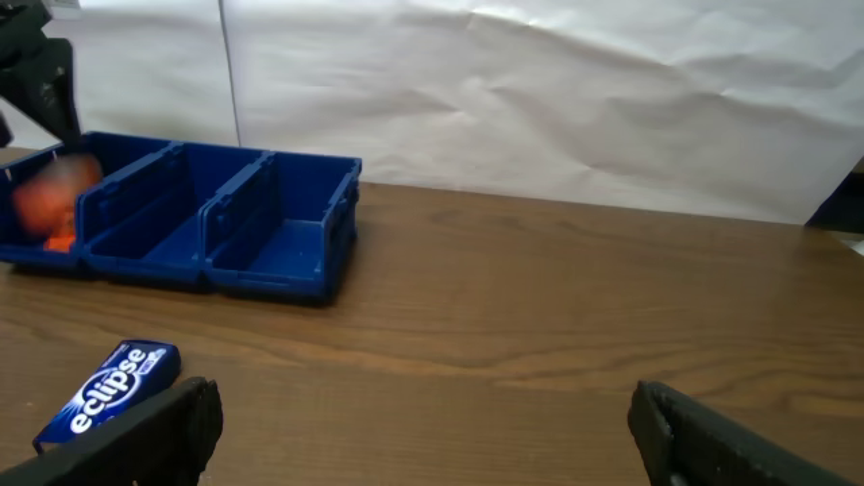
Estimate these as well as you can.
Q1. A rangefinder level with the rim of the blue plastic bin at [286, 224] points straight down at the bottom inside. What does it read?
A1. 8 cm

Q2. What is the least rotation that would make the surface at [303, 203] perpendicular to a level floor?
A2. 4 deg

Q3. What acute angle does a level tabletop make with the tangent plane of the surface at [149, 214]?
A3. 87 deg

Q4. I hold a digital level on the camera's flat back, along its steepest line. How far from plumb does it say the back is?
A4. 30 deg

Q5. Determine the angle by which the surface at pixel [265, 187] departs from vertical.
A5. 0 deg

